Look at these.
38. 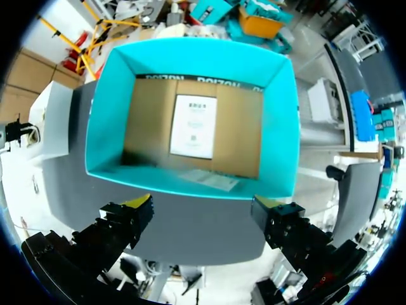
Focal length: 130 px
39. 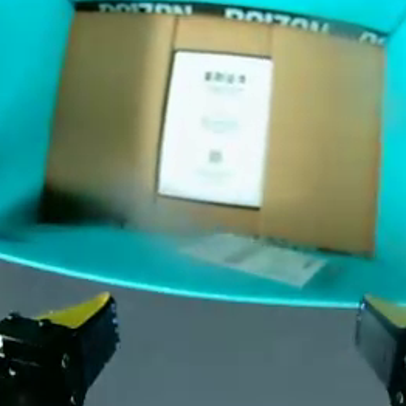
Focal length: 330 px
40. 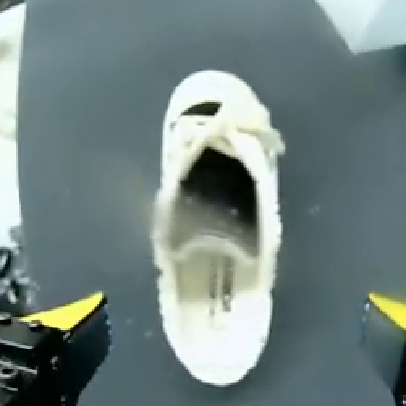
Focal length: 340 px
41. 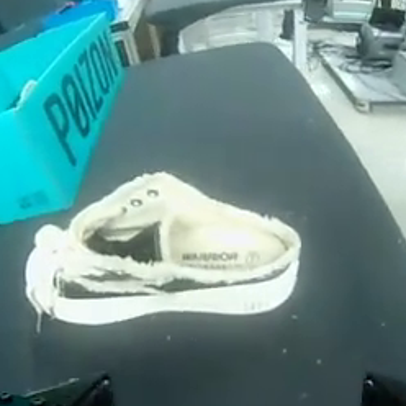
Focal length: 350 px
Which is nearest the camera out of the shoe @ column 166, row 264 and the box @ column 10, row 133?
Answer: the shoe
